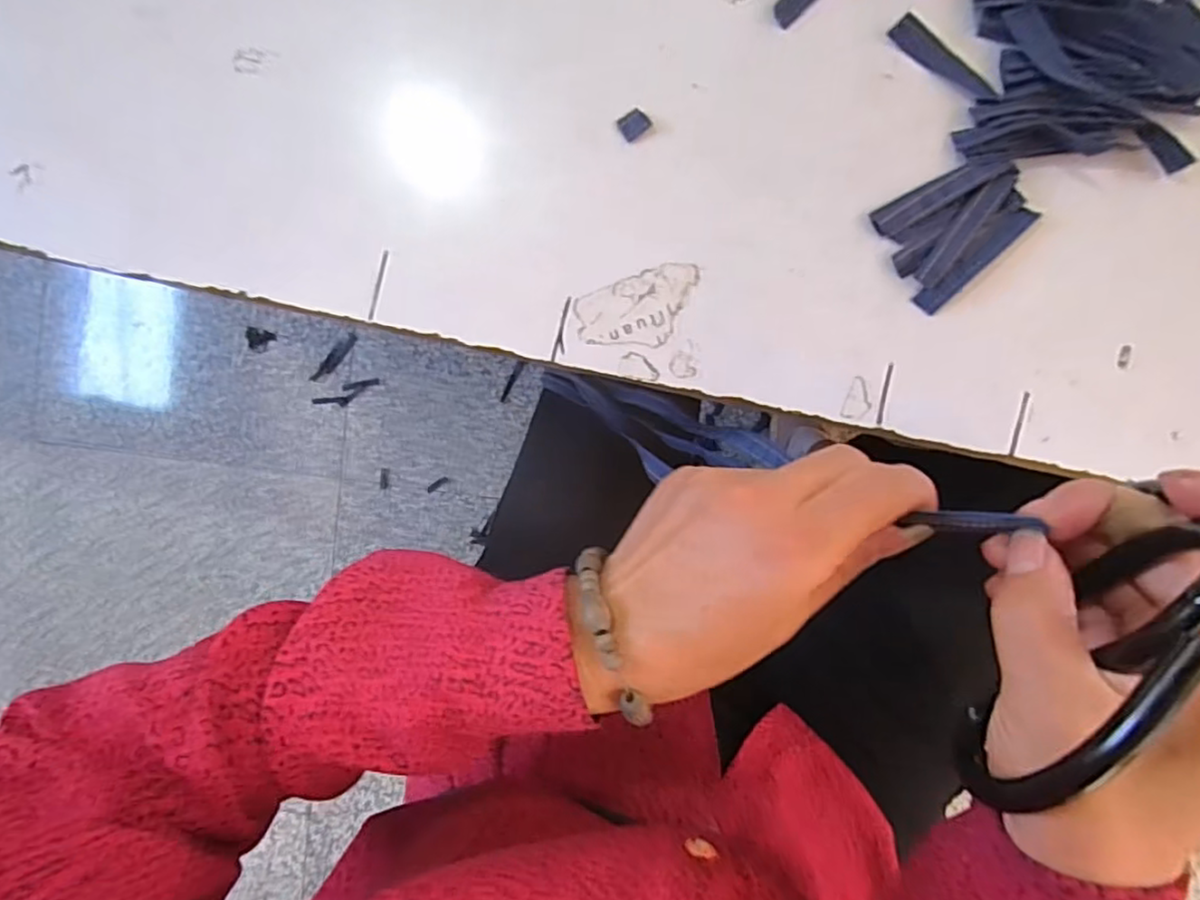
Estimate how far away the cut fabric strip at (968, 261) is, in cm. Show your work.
Endpoints: (920, 309), (1028, 209)
Physical size ~ 6.2 cm
Size in pixels = sqrt((1028 - 920)**2 + (309 - 209)**2) = 147 px
Focal length ~ 650 px
Depth = focal length * physical size / size in pixels = 650 * 6.2 / 147 = 27.4 cm
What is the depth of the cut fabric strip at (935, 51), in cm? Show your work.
Endpoints: (897, 21), (983, 100)
Physical size ~ 4.9 cm
Size in pixels = sqrt((983 - 897)**2 + (100 - 21)**2) = 117 px
Depth = focal length * physical size / size in pixels = 650 * 4.9 / 117 = 27.2 cm
